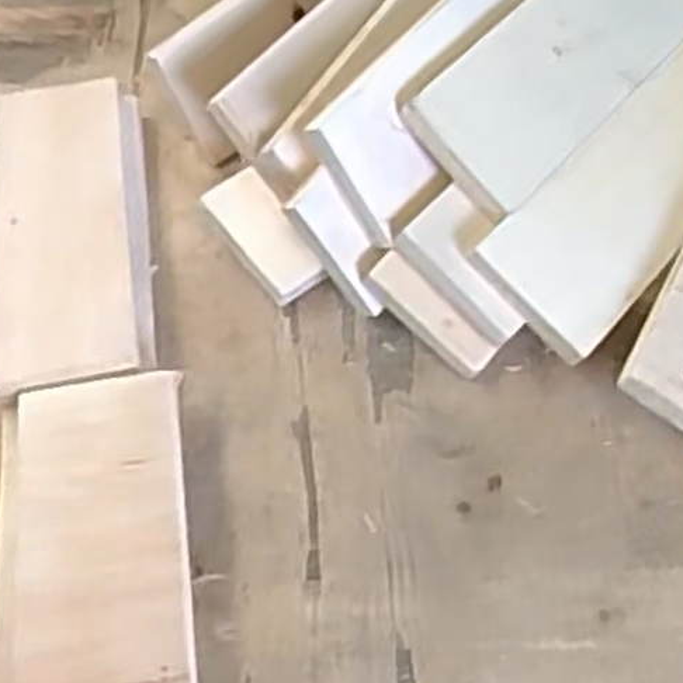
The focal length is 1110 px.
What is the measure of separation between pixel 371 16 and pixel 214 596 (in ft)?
0.96

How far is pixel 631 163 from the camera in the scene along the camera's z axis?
53.0 centimetres

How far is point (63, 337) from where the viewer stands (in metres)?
0.52

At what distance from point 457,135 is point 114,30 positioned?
0.931 feet

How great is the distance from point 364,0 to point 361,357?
0.605ft

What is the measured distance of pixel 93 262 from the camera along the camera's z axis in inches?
21.62

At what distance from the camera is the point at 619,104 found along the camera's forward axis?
21.26 inches

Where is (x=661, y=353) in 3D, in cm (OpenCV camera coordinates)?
(14.2, 0.5, 49.0)

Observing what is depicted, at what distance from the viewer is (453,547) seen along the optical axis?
485 millimetres

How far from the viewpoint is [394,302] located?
1.725ft

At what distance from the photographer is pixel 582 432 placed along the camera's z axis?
513 mm

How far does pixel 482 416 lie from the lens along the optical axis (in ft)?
1.72

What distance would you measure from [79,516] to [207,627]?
0.07 metres

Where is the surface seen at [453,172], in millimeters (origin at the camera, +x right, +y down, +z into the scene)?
(52, -79, 516)

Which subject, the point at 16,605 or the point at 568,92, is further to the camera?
the point at 568,92

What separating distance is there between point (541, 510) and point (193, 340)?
0.628 feet

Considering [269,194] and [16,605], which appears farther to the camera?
[269,194]

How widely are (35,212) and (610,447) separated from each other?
1.008ft

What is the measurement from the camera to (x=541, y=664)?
453 mm

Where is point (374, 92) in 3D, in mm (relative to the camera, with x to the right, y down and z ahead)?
(15, -115, 507)
